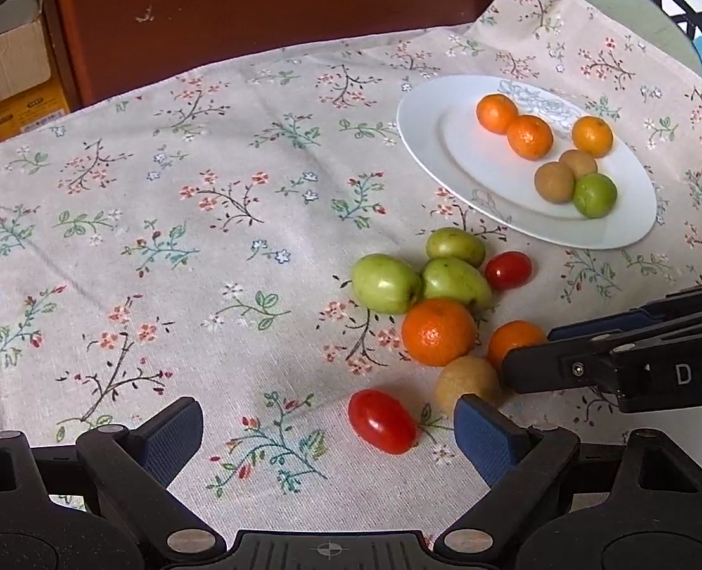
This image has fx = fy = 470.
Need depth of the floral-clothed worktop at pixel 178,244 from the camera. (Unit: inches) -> about 9.7 in
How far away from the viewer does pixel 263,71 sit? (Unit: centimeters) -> about 35.9 cm
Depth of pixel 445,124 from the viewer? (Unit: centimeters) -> about 33.2 cm
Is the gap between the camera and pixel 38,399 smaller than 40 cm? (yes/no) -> yes
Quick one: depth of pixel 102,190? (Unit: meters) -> about 0.270 m
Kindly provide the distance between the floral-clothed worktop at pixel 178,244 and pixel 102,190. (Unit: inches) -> about 3.1 in
